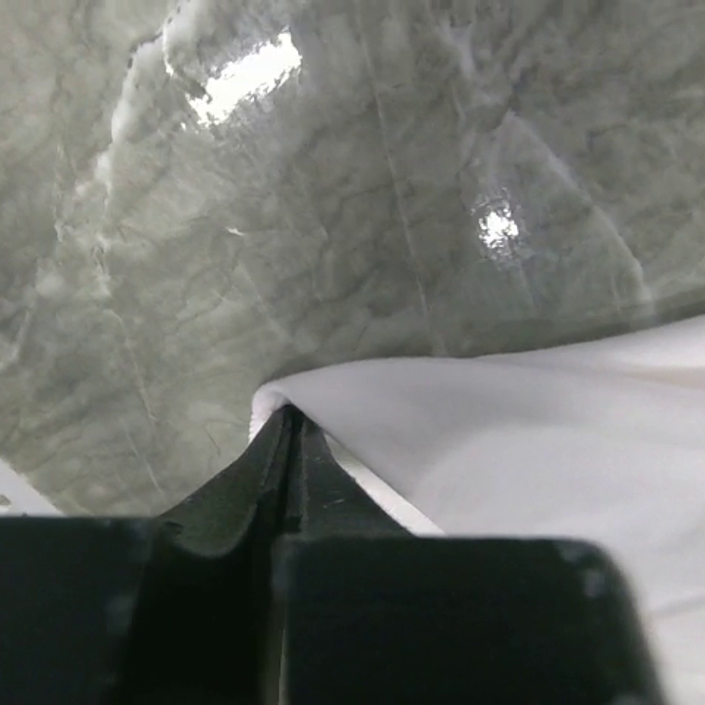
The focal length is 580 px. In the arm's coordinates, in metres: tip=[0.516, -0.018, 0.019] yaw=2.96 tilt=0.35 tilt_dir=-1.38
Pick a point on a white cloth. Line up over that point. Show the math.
White cloth: pixel (641, 444)
Spot straight below the gripper: (298, 412)
Offset right in the picture ≈ 0.084 m
Offset up in the picture ≈ 0.004 m
Picture right, in the arm's axes = (cos(yaw), sin(yaw)) = (cos(2.96), sin(2.96)) = (-0.984, 0.181)
Picture up, in the arm's axes = (-sin(yaw), cos(yaw)) = (-0.181, -0.984)
Move = offset right × picture right + offset up × picture up = 0.084 × (-0.984, 0.181) + 0.004 × (-0.181, -0.984) = (-0.083, 0.011) m
Target = tip + move = (0.516, -0.018) + (-0.083, 0.011) = (0.433, -0.007) m
Distance to move = √((-0.083)² + 0.011²) = 0.084 m
Lined up before the move (within 0.02 m)? 0.084 ≥ 0.02, so no
